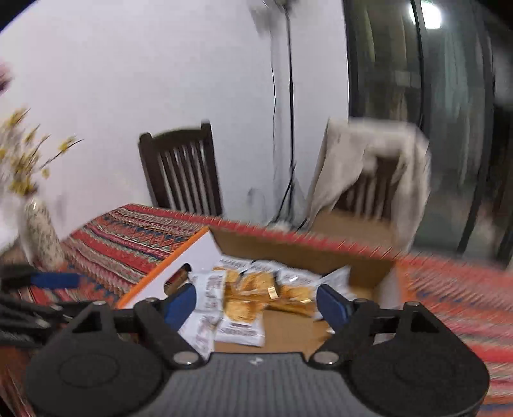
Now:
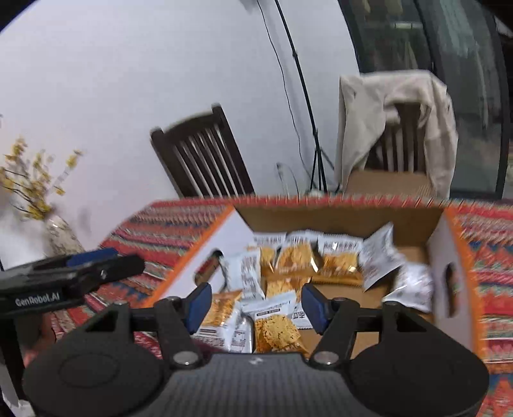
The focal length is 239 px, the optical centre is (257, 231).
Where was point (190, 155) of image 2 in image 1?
[171, 165]
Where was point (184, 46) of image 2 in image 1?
[191, 58]
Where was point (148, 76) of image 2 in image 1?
[151, 79]
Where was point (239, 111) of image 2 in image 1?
[225, 131]
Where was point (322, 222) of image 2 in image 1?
[286, 255]
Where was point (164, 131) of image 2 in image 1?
[153, 137]
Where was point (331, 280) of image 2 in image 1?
[285, 308]
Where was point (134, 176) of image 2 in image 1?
[116, 175]
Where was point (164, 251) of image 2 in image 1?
[134, 255]
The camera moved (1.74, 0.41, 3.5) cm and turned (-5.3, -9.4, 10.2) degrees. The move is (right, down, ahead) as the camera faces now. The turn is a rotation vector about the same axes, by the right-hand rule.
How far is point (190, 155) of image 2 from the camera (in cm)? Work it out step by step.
In image 1: (171, 165)
Lens distortion: too large to triangulate
Depth ≈ 86.1 cm
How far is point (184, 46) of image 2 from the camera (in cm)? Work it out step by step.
In image 1: (191, 58)
Lens distortion: too large to triangulate
Depth ≈ 77.0 cm
